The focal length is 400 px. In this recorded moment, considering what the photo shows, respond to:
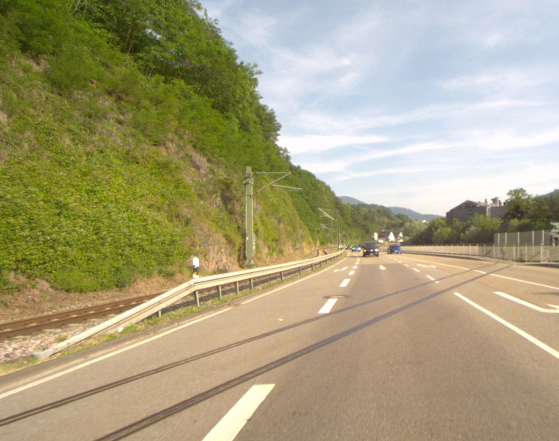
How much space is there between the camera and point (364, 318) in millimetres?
8935

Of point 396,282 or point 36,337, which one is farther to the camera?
point 396,282

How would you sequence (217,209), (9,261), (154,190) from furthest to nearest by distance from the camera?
1. (217,209)
2. (154,190)
3. (9,261)

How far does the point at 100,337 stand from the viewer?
27.6ft

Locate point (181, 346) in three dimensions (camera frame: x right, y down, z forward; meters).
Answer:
(-1.61, 2.29, 7.92)

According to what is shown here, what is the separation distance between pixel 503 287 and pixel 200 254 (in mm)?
18824

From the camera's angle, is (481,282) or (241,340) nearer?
(241,340)

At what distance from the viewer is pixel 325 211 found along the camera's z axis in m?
68.9

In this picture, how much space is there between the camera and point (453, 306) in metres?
9.24

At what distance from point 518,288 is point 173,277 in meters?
16.5

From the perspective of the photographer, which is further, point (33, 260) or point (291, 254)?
point (291, 254)

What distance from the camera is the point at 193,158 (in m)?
33.6

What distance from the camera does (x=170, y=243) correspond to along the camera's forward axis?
2415 centimetres

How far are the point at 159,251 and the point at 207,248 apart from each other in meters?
5.02

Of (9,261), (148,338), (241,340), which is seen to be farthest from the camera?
(9,261)

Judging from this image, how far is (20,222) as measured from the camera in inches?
665

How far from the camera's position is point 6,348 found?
375 inches

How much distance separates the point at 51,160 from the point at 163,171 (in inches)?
251

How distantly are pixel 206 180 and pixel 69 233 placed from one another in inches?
636

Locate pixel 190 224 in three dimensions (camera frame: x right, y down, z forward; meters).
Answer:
(-4.78, 0.35, 26.65)

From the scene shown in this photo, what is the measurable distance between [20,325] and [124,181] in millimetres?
14253

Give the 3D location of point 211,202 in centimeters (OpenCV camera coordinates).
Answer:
(-451, -126, 3331)

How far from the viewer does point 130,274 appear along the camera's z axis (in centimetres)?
1985
